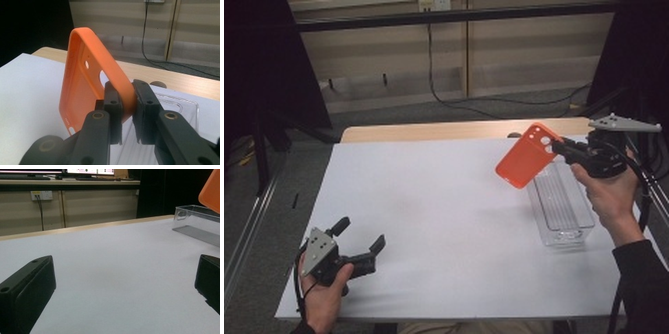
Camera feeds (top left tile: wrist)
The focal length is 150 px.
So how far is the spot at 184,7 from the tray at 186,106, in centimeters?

121.5 cm

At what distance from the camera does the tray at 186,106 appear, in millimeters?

277 mm

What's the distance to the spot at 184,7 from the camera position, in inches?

46.9 in

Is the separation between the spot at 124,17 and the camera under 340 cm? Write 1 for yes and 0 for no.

1

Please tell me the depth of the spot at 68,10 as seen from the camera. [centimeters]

124.5 cm

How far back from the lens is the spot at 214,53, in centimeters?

151.6 cm

